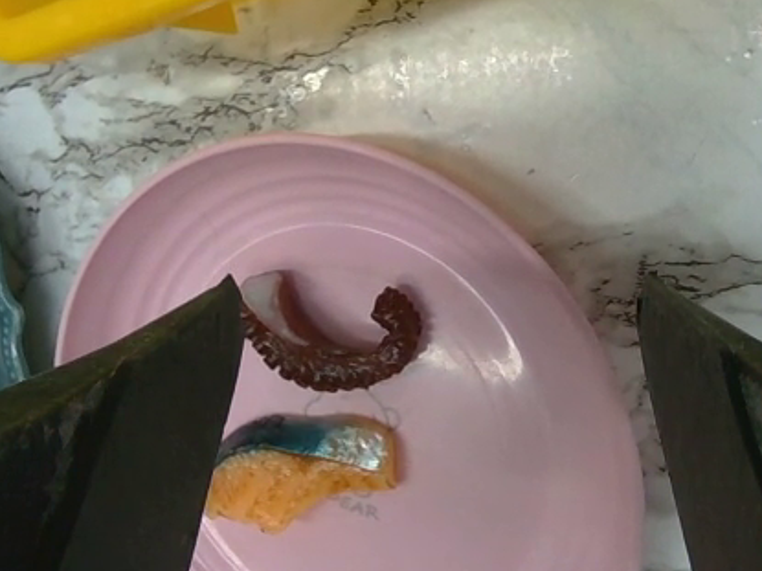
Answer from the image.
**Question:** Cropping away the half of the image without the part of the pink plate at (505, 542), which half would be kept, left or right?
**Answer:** right

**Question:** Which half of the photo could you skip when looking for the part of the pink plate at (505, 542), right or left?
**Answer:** left

